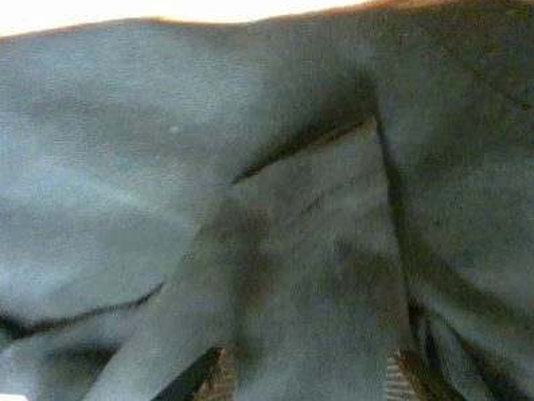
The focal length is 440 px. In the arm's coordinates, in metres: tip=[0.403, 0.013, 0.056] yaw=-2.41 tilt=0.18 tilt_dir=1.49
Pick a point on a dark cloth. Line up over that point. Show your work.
Dark cloth: pixel (510, 240)
Where the gripper would land: (325, 269)
Offset right in the image ≈ 0.050 m
Offset up in the image ≈ 0.010 m
Image right, in the arm's axes = (cos(yaw), sin(yaw)) = (cos(-2.41), sin(-2.41)) = (-0.744, -0.668)
Image up, in the arm's axes = (-sin(yaw), cos(yaw)) = (0.668, -0.744)
Move = offset right * image right + offset up * image up = 0.050 * (-0.744, -0.668) + 0.010 * (0.668, -0.744) = (-0.031, -0.041) m
Target = tip + move = (0.403, 0.013) + (-0.031, -0.041) = (0.372, -0.028) m
Length of the move = sqrt((-0.031)^2 + (-0.041)^2) = 0.051 m
Lined up already (within 0.02 m)? 0.051 >= 0.02, so no
